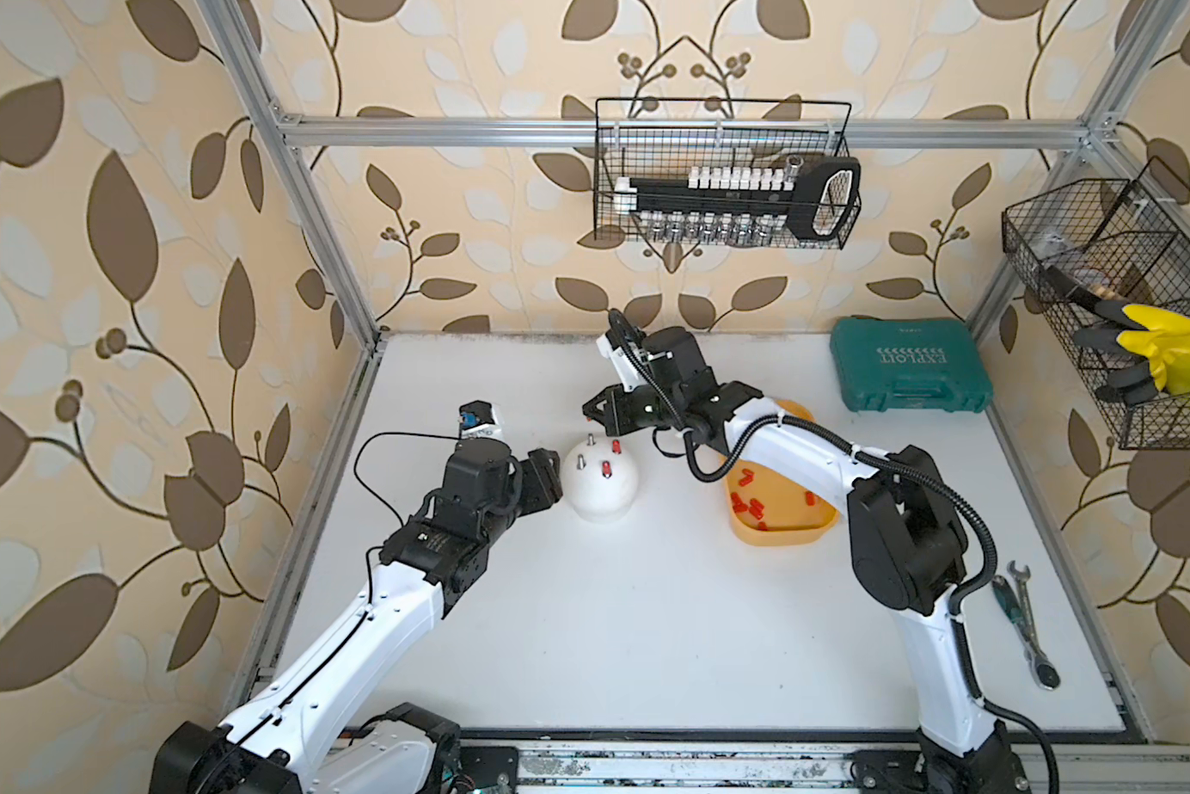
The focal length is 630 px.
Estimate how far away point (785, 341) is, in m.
1.23
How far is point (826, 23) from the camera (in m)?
0.84
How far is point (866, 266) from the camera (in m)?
1.14
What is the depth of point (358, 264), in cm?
115.2
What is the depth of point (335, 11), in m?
0.83
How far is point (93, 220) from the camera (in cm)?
64.0
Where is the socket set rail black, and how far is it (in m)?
(817, 199), 0.856 m
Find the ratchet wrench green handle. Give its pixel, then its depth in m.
(1013, 594), 0.893 m
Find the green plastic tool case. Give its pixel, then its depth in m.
(884, 364), 1.125 m
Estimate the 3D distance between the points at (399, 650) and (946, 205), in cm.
103.6
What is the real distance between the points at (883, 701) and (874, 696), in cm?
1.4
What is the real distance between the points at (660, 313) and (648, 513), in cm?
42.3
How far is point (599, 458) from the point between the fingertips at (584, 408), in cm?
7.9
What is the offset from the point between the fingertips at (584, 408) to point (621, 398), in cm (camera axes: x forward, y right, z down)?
-9.0, 5.6, -1.4
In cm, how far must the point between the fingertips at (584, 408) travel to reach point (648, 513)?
20.1
